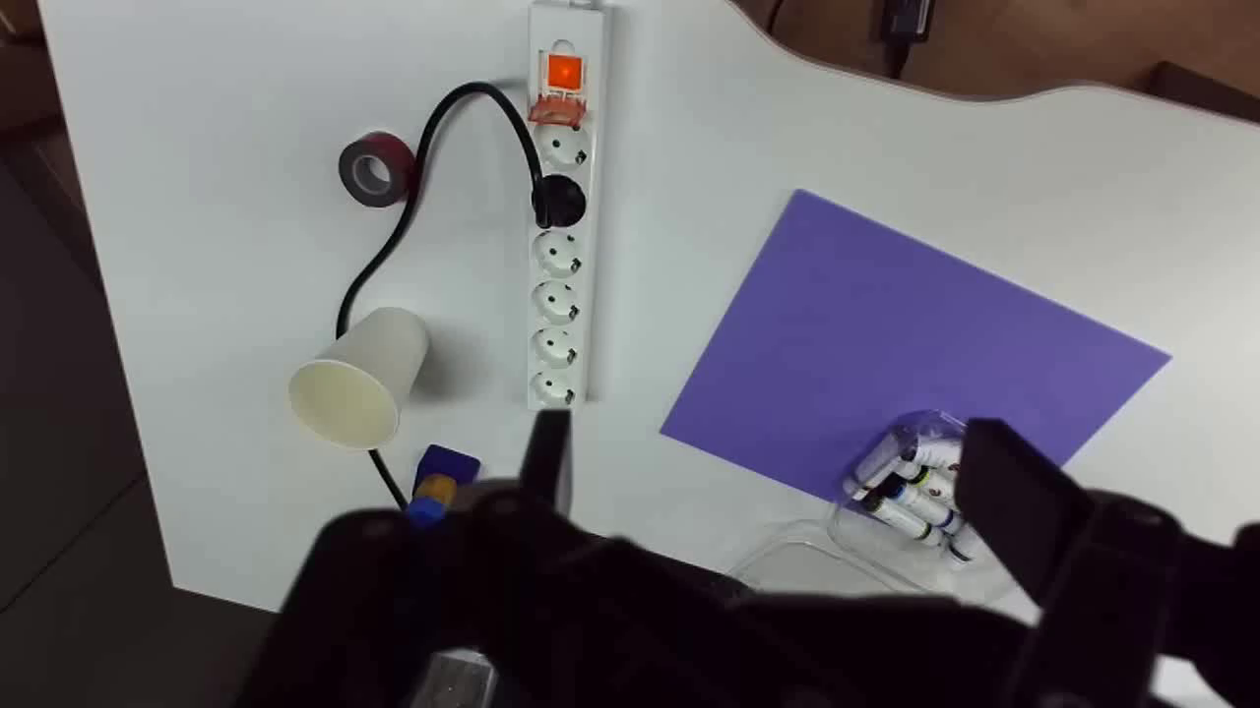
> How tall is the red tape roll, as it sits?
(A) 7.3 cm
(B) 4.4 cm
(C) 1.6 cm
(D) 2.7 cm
(D)
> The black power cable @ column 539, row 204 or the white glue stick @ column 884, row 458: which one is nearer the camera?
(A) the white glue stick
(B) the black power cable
(B)
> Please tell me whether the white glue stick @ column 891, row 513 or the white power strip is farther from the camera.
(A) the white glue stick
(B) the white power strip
(A)
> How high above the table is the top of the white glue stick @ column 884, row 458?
2.9 cm
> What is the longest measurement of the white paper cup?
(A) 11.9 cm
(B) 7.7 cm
(A)
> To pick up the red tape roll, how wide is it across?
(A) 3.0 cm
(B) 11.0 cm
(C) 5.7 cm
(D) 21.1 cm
(C)
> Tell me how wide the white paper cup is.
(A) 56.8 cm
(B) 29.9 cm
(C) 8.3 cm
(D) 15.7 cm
(C)
